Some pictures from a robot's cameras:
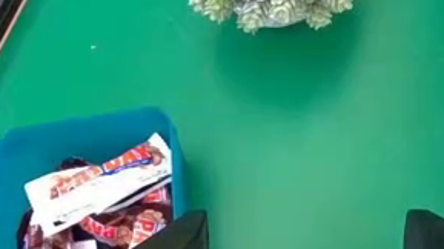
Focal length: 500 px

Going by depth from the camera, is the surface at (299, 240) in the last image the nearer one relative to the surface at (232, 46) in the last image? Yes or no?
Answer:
Yes
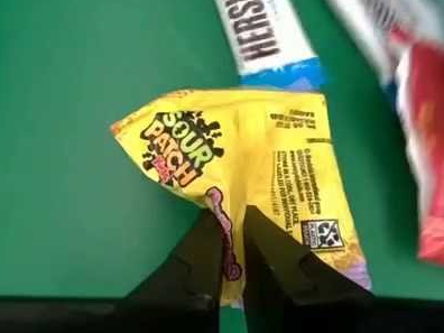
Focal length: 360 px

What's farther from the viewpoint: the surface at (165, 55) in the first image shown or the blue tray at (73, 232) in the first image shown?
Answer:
The surface at (165, 55) in the first image shown
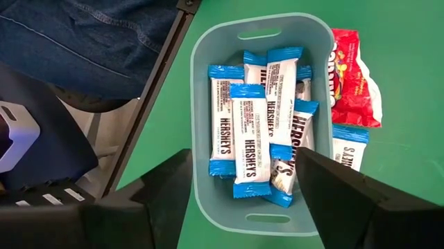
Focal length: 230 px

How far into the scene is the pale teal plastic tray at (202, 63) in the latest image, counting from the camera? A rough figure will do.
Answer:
About 19 centimeters
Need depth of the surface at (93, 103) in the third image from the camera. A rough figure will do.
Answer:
About 53 centimeters
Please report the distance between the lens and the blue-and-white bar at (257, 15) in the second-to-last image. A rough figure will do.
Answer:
About 15 centimeters
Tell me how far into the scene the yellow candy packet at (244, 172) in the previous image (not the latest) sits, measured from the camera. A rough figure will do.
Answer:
About 11 centimeters
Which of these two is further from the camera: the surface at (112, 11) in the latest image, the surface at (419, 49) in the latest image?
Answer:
The surface at (112, 11) in the latest image
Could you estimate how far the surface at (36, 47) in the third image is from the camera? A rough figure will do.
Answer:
About 36 centimeters
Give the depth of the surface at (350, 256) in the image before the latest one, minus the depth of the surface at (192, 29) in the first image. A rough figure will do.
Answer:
-32 centimeters
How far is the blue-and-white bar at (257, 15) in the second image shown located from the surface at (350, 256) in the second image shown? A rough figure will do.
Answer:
About 10 centimeters
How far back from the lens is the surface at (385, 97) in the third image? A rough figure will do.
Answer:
About 20 centimeters
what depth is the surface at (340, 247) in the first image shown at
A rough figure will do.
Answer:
About 34 centimeters
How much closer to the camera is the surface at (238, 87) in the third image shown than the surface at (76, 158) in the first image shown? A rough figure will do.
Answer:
18 centimeters
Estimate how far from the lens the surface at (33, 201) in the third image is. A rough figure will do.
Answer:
About 39 centimeters
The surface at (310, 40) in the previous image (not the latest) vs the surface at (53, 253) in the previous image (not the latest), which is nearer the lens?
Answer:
The surface at (53, 253) in the previous image (not the latest)
